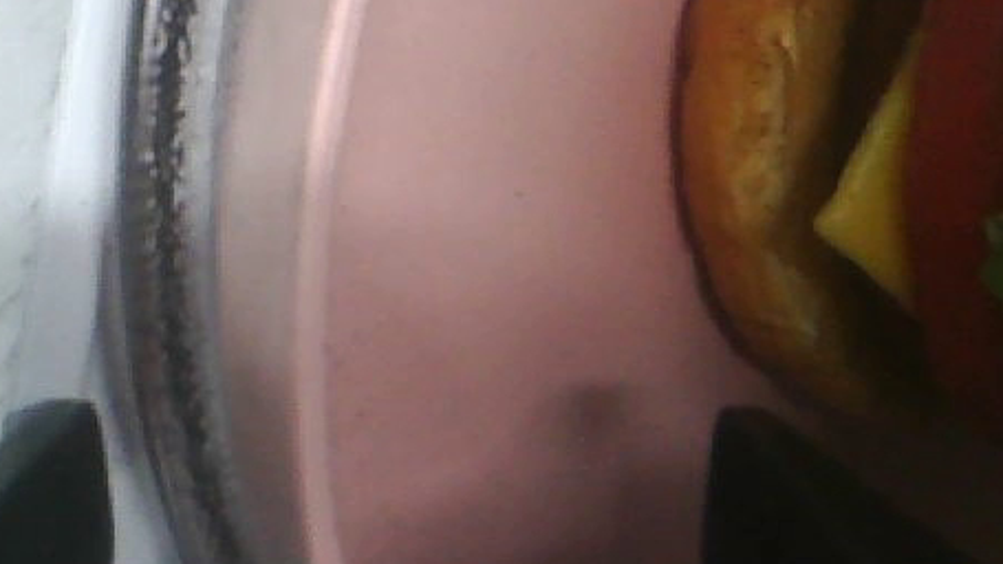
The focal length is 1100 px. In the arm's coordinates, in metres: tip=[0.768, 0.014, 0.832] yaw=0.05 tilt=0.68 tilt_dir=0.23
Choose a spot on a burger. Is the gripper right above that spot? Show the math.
Burger: pixel (904, 87)
Where the gripper would land: (312, 425)
Gap right in the image ~ 0.065 m
Gap up in the image ~ 0.040 m
Image right, in the arm's axes = (cos(yaw), sin(yaw)) = (cos(0.05), sin(0.05)) = (0.999, 0.050)
Image up, in the arm's axes = (-sin(yaw), cos(yaw)) = (-0.050, 0.999)
Move = gap right * image right + gap up * image up = 0.065 * (0.999, 0.050) + 0.040 * (-0.050, 0.999) = (0.063, 0.043) m
New position = tip + move = (0.768, 0.014) + (0.063, 0.043) = (0.831, 0.057) m
Length of the move = sqrt(0.063**2 + 0.043**2) = 0.076 m
Lined up (within 0.02 m)? 0.076 >= 0.02, so no
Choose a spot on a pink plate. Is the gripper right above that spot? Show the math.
Pink plate: pixel (475, 199)
Where the gripper would land: (312, 425)
Gap right in the image ~ 0.030 m
Gap up in the image ~ 0.023 m
Image right, in the arm's axes = (cos(yaw), sin(yaw)) = (cos(0.05), sin(0.05)) = (0.999, 0.050)
Image up, in the arm's axes = (-sin(yaw), cos(yaw)) = (-0.050, 0.999)
Move = gap right * image right + gap up * image up = 0.030 * (0.999, 0.050) + 0.023 * (-0.050, 0.999) = (0.029, 0.024) m
New position = tip + move = (0.768, 0.014) + (0.029, 0.024) = (0.797, 0.038) m
Length of the move = sqrt(0.029**2 + 0.024**2) = 0.038 m
Lined up (within 0.02 m)? 0.038 >= 0.02, so no
